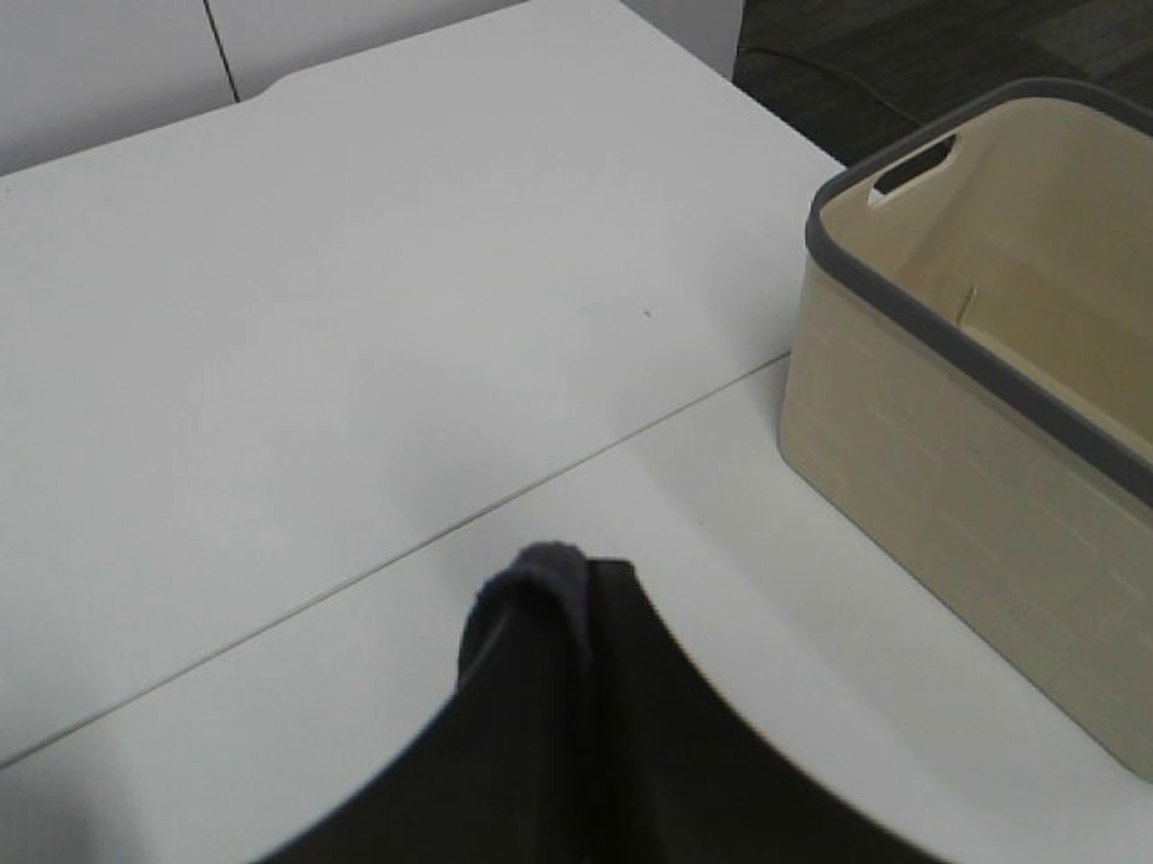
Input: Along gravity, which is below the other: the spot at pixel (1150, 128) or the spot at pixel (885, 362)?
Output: spot at pixel (885, 362)
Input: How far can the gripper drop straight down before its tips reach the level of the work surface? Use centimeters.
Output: 41.2
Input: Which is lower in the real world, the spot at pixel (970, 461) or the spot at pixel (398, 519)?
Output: spot at pixel (398, 519)
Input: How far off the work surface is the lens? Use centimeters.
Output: 52.5
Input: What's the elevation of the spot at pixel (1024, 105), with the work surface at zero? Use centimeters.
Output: 19.3
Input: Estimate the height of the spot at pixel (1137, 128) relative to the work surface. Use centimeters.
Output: 20.0
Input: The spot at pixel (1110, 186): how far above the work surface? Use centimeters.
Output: 16.0
